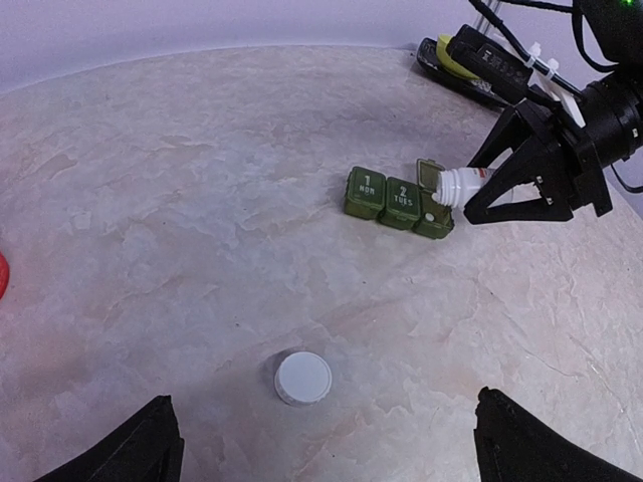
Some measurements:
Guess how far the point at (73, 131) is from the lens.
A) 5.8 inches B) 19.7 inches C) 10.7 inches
C
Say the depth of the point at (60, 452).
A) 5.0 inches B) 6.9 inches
A
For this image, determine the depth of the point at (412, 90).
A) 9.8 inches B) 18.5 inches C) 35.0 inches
B
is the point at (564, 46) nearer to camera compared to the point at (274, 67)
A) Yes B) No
B
